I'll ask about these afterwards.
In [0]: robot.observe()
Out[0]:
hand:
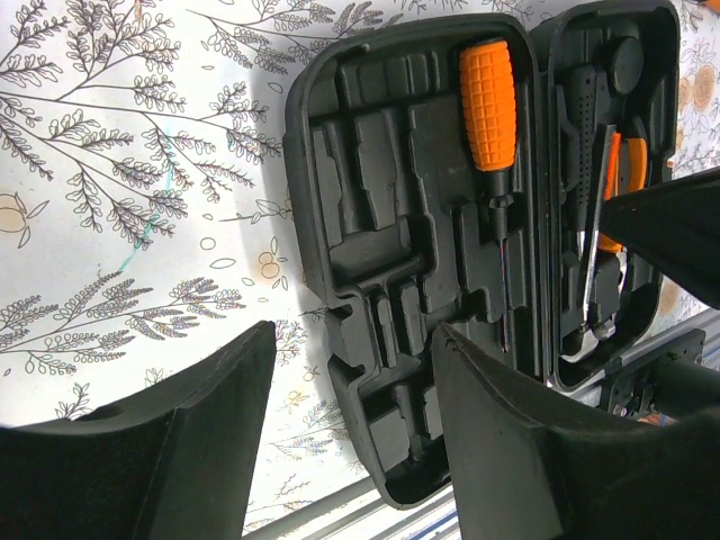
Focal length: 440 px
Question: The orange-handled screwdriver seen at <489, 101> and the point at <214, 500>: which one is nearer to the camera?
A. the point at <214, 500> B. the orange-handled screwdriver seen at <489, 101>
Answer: A

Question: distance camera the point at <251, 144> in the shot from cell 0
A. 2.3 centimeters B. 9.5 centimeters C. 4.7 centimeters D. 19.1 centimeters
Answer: D

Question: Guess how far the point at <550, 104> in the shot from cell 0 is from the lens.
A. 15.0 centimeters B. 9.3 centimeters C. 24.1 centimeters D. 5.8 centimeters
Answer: C

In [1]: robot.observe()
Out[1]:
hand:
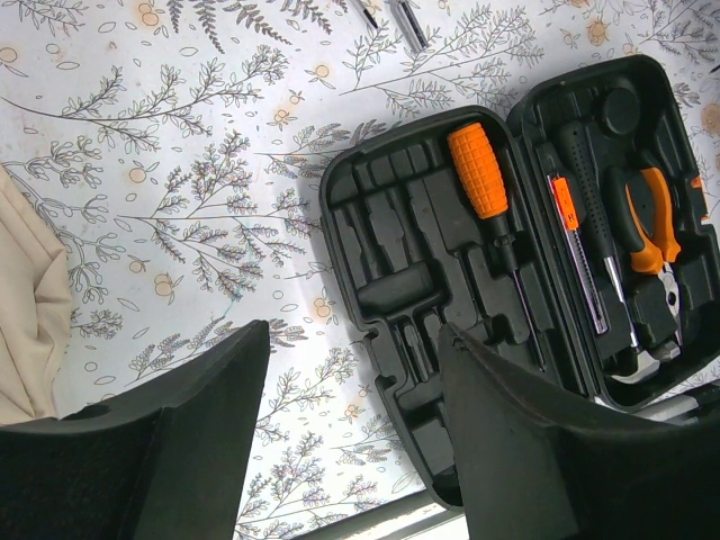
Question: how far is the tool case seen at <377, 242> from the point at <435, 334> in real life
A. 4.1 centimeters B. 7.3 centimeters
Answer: B

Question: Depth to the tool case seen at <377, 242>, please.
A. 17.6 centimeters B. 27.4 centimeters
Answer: B

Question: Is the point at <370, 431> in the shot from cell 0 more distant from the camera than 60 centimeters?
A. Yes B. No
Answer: B

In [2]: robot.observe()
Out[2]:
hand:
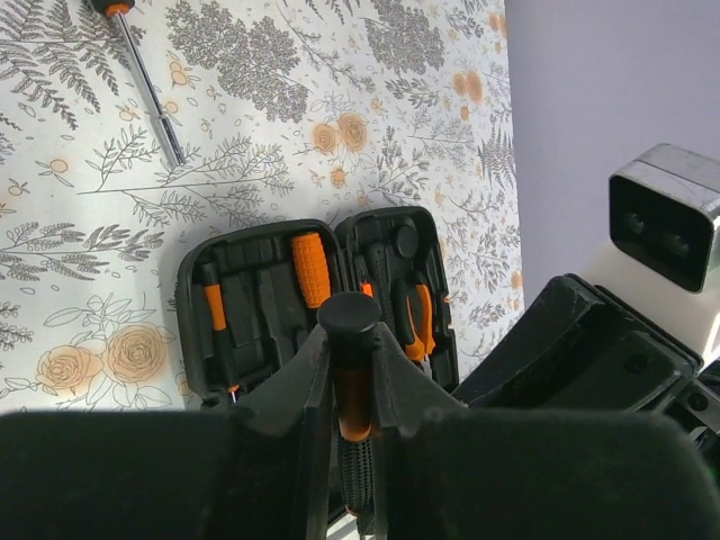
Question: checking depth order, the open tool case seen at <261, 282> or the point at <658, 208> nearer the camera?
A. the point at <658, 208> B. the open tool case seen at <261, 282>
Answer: A

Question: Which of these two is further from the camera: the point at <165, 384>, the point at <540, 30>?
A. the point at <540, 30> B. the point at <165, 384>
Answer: A

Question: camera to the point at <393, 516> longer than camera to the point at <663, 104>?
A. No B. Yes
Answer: A

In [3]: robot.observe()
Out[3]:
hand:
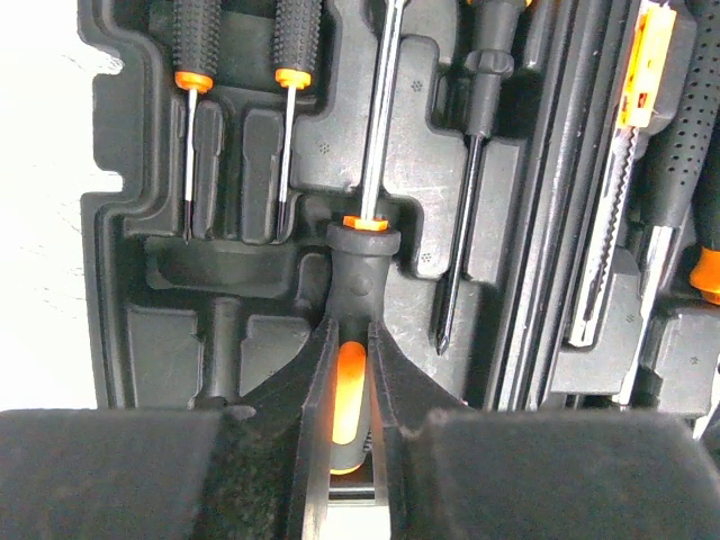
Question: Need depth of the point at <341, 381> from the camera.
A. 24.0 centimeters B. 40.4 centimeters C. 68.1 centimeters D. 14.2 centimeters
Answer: D

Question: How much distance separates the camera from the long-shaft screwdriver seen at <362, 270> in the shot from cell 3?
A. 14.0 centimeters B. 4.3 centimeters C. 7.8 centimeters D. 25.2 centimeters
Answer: A

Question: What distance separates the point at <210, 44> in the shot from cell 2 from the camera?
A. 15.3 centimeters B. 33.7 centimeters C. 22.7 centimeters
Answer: B

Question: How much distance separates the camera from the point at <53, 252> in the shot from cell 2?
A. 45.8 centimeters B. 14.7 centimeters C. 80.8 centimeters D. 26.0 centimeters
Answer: D

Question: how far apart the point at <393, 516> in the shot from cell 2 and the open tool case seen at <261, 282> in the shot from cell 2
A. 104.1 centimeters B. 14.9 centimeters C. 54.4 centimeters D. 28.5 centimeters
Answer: D

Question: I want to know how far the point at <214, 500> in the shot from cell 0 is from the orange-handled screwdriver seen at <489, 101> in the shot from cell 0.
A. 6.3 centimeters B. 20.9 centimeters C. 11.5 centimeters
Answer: B

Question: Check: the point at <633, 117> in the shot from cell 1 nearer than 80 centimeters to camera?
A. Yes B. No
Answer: A

